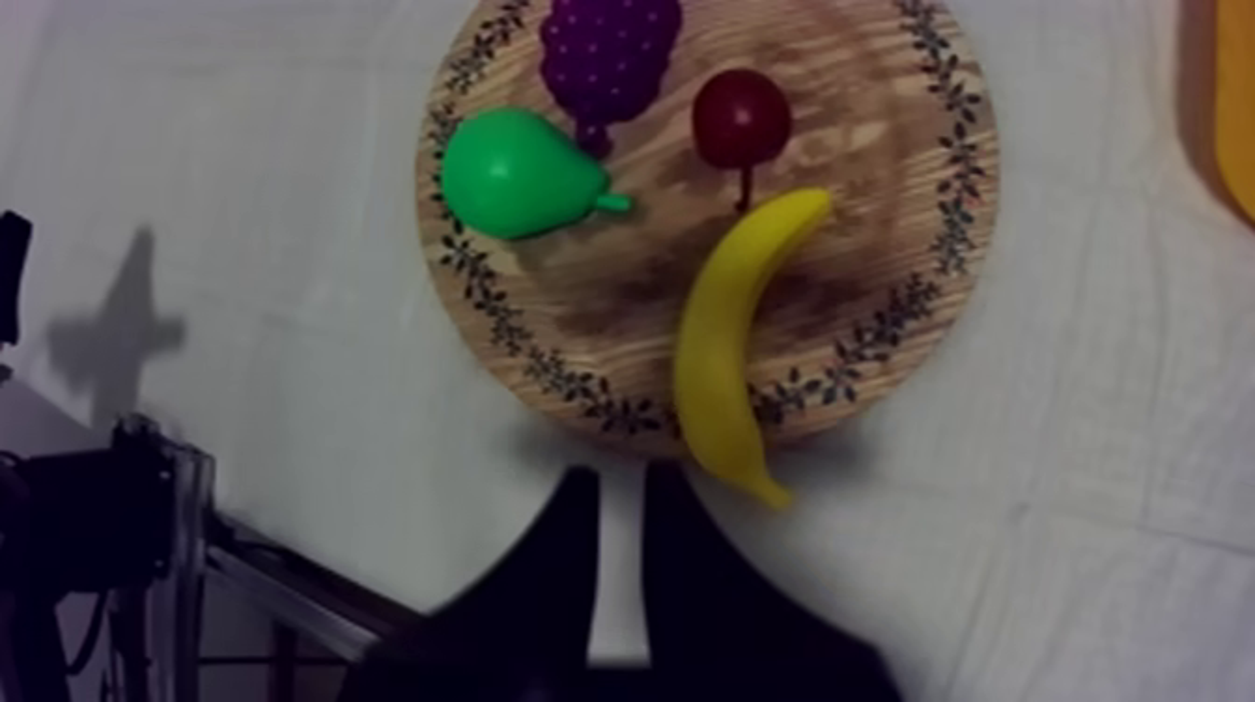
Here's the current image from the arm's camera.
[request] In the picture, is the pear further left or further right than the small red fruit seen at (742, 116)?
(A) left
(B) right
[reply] (A)
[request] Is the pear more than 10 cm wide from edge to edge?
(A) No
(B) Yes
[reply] (A)
